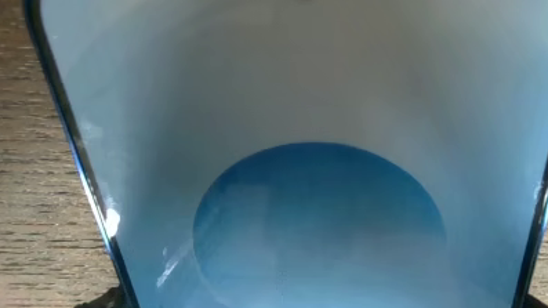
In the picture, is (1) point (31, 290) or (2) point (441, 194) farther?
(1) point (31, 290)

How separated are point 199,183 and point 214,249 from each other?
0.044ft

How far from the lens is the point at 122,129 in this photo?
0.071m

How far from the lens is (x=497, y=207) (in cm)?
6.8

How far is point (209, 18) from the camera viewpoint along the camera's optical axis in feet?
0.199

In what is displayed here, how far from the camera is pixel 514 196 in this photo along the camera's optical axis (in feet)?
0.217

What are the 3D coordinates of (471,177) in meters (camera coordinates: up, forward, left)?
(-0.004, 0.066, -0.030)

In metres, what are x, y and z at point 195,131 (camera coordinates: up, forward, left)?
(0.003, 0.069, 0.011)

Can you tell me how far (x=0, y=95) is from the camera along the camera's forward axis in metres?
0.084

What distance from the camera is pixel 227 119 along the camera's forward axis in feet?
0.221

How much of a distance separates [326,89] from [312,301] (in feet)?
0.136

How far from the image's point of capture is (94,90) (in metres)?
0.069

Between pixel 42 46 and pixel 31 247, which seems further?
pixel 31 247

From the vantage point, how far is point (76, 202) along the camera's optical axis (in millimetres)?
93

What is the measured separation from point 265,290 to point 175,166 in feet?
0.094

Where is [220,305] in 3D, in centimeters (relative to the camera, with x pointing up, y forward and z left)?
(-2.9, 8.6, 1.0)

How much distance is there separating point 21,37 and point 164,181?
0.033 m

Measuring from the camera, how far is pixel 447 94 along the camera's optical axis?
2.37 inches

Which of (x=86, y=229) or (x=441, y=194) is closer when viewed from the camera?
(x=441, y=194)

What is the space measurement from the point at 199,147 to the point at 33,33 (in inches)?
1.07
